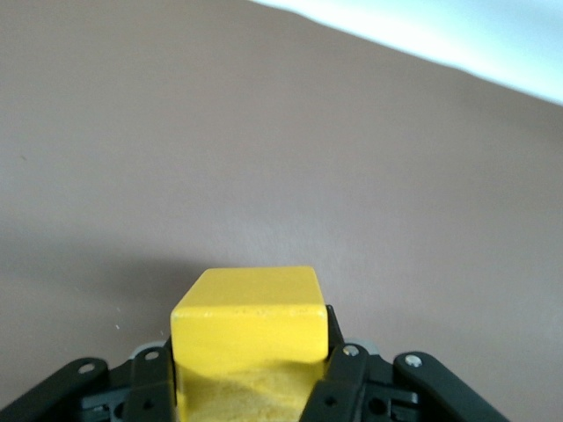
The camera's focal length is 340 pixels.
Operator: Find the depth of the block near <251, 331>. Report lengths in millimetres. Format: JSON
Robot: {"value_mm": 113}
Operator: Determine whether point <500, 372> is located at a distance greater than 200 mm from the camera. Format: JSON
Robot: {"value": true}
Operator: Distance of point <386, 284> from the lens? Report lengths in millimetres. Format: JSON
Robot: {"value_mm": 334}
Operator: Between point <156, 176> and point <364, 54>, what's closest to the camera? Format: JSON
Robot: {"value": "point <156, 176>"}
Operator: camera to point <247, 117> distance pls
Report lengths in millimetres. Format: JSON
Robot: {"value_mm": 342}
